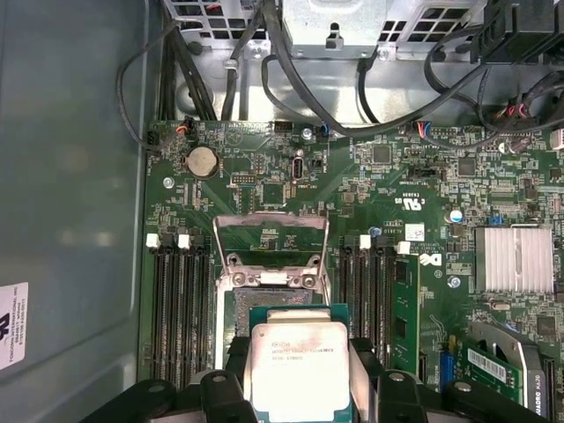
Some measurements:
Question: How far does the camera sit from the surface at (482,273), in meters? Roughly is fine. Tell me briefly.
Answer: The depth of the surface at (482,273) is 0.22 m.

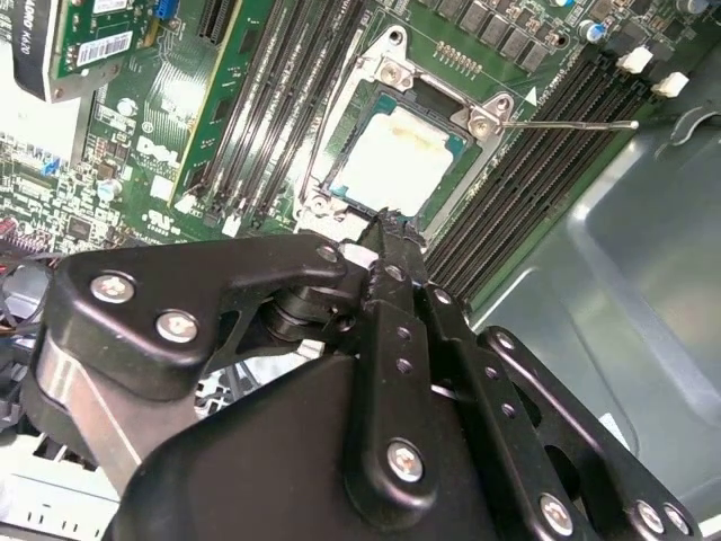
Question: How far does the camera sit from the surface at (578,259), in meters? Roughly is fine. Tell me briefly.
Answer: The depth of the surface at (578,259) is 0.21 m.

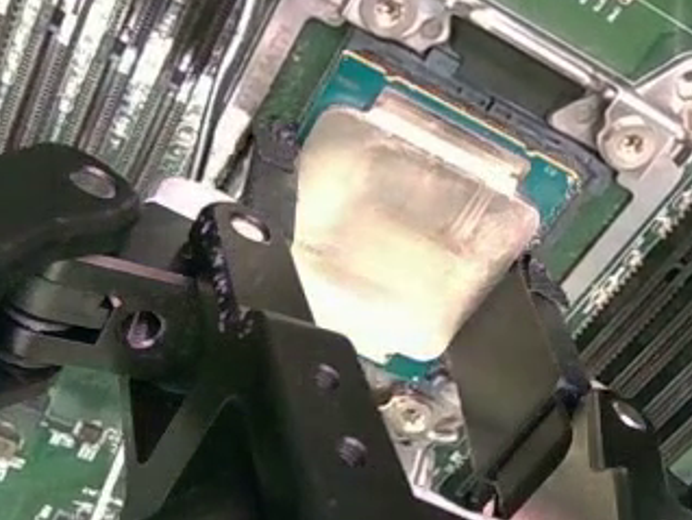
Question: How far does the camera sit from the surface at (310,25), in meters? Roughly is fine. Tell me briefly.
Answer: The depth of the surface at (310,25) is 0.14 m.

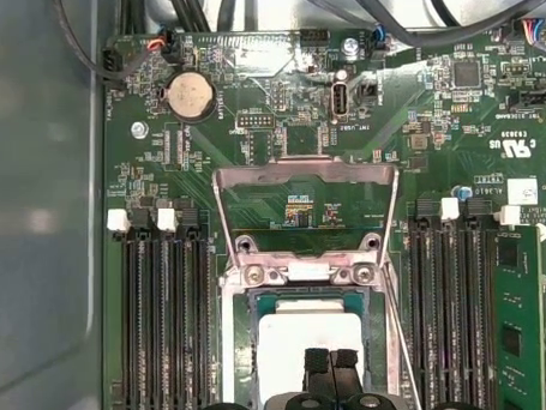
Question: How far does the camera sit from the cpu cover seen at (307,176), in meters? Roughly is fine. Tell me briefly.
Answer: The depth of the cpu cover seen at (307,176) is 0.21 m.

